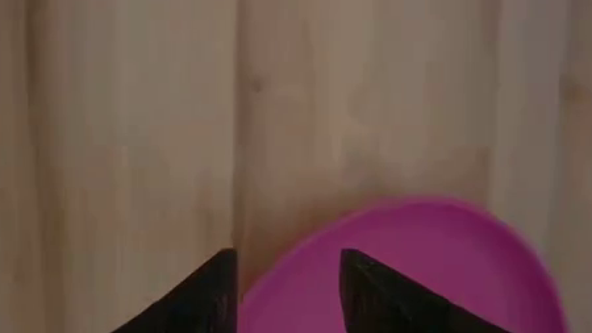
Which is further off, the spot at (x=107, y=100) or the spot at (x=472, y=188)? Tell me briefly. The spot at (x=472, y=188) sits farther back.
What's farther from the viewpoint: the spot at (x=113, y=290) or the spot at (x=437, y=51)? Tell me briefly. The spot at (x=437, y=51) is farther.
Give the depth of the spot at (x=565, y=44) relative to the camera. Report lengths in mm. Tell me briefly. About 255 millimetres from the camera.
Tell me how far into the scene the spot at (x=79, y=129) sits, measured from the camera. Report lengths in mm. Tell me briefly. I'd say 154 millimetres.
